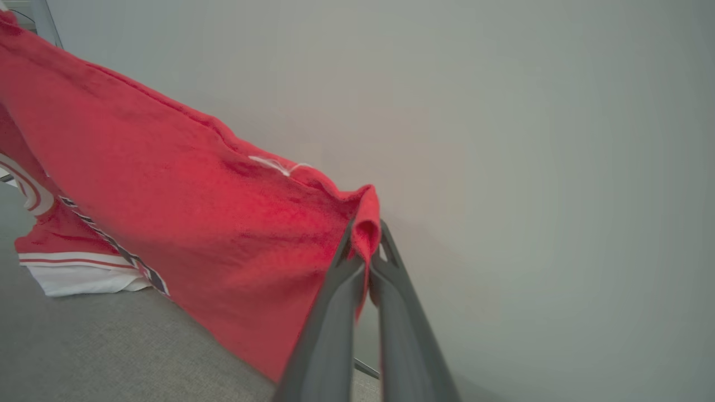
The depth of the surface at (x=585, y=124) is 21 centimetres.
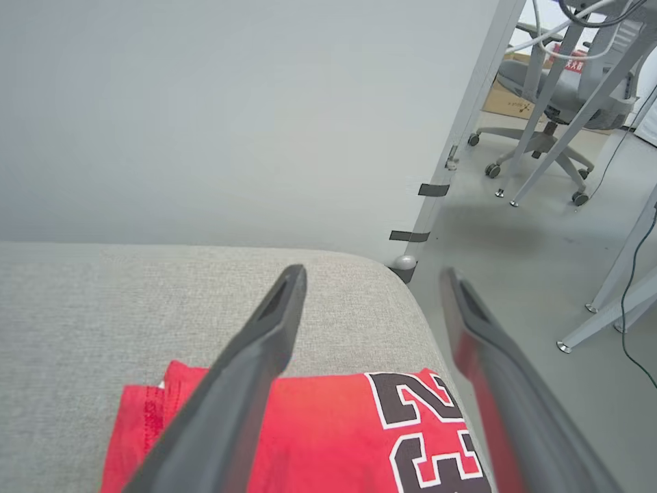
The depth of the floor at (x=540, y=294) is 103 centimetres.
